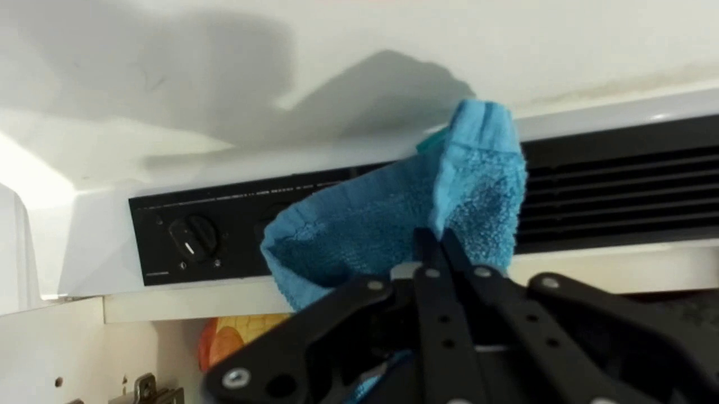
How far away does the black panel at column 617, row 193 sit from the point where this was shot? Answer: 17.3 centimeters
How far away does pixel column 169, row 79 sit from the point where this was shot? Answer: 15.7 centimeters
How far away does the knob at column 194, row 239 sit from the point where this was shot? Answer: 21.4 centimeters
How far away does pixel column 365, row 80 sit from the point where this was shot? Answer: 15.9 centimeters
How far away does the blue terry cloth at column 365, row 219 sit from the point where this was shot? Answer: 18.5 centimeters
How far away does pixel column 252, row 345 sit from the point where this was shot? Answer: 9.4 centimeters
